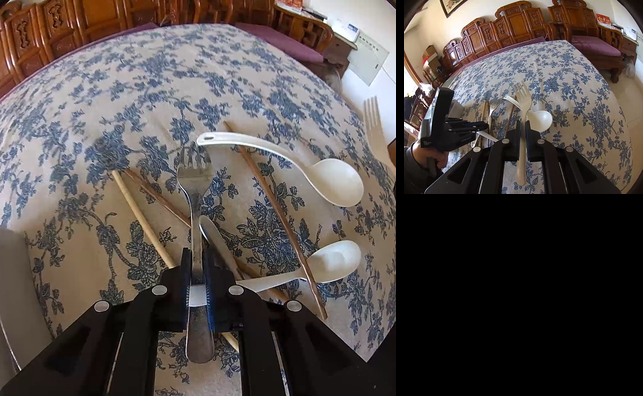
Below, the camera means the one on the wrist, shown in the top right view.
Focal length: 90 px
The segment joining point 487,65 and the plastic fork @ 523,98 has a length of 509 mm.
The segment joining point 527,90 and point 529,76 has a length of 162 mm.
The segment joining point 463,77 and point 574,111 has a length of 741 mm.
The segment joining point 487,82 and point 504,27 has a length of 1084 mm.
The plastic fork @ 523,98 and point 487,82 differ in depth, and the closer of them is the plastic fork @ 523,98.
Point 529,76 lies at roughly 321 mm from the camera.
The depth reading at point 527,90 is 173 mm.
